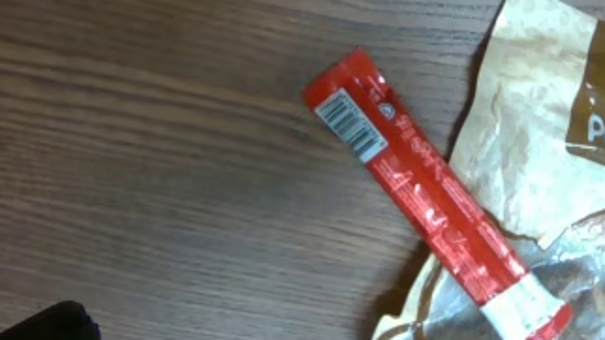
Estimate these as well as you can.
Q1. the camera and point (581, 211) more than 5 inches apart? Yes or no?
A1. Yes.

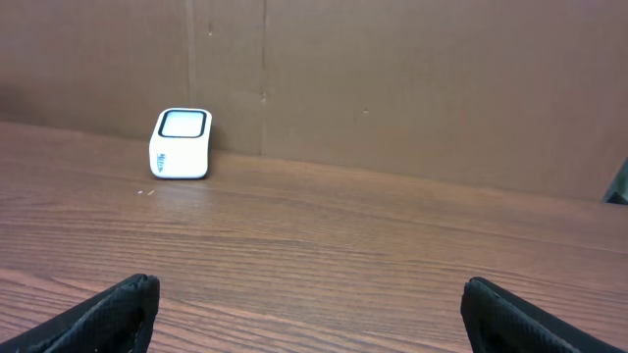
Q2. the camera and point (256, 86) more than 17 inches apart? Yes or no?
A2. Yes.

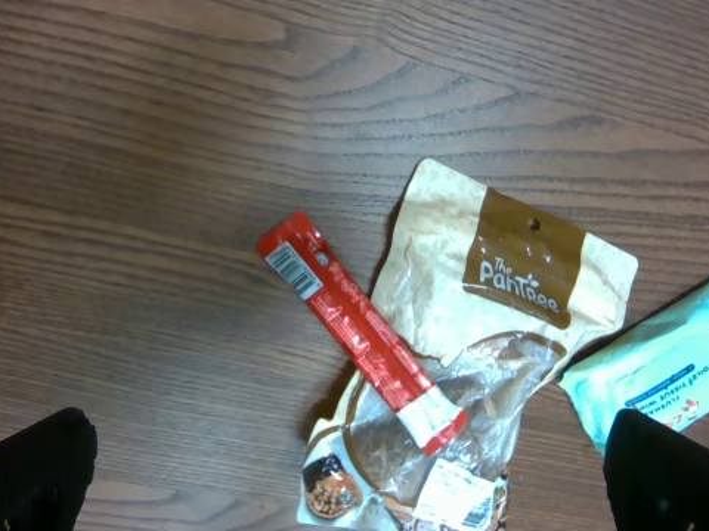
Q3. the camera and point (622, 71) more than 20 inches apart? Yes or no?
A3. No.

